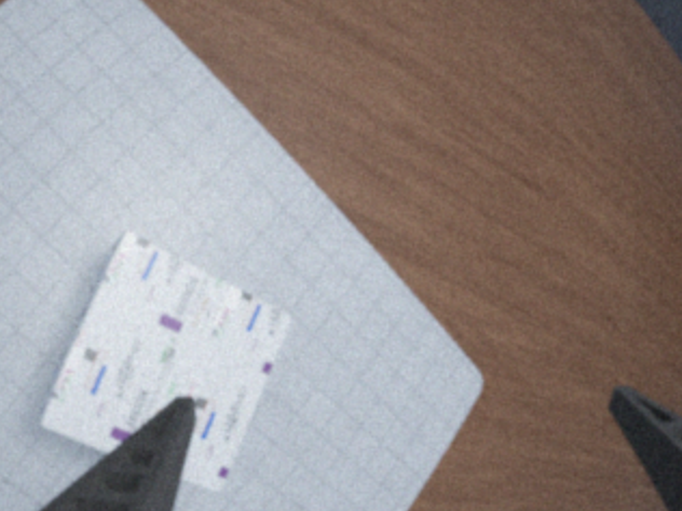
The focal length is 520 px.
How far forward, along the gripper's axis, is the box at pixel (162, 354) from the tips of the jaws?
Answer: Estimated 17.1cm.
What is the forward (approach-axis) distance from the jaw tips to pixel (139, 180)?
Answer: 27.9cm in the pointing direction.
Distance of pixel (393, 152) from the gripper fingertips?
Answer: 41.1cm.
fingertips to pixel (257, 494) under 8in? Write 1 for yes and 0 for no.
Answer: 0
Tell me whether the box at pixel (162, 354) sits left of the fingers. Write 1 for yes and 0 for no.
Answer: 1
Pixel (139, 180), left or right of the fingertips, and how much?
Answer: Roughly 15.3cm to the left.
